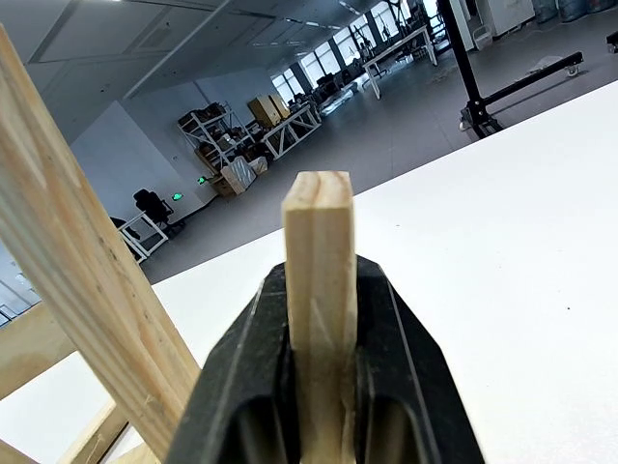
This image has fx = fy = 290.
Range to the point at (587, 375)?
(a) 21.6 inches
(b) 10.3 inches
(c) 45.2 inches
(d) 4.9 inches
(d)
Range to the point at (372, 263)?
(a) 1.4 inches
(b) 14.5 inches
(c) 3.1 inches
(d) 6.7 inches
(c)
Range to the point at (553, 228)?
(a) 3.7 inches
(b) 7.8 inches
(b)
